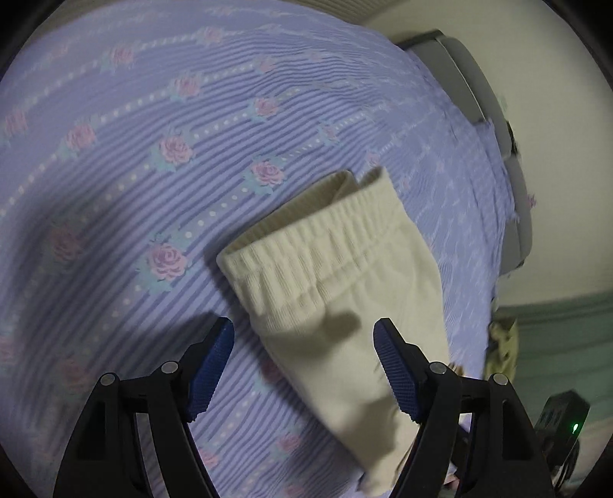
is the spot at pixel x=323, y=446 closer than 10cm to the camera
no
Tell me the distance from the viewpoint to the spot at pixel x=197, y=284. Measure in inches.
Depth: 5in.
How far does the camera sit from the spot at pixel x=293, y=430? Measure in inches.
Somewhere near 6in.
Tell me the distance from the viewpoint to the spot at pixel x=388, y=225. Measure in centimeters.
Roughly 17cm.
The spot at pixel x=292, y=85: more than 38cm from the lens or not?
no
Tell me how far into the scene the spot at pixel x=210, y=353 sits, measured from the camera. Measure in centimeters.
Somewhere near 8cm.
